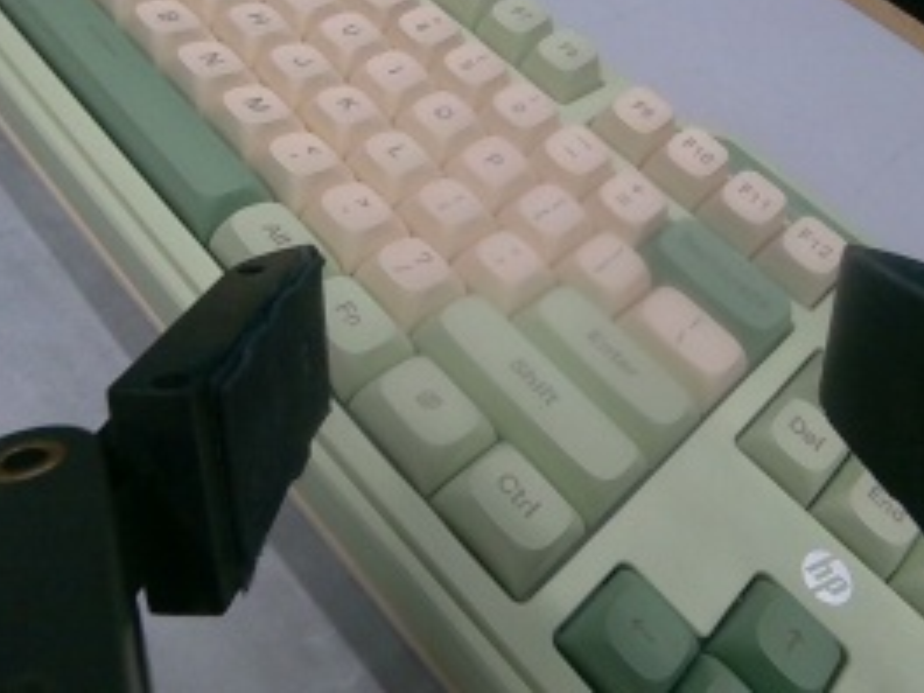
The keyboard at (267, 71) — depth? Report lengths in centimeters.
18.8 centimeters
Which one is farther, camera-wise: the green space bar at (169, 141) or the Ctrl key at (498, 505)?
the green space bar
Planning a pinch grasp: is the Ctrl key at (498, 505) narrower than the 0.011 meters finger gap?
nope
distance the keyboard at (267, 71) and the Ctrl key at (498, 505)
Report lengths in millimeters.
122 millimeters
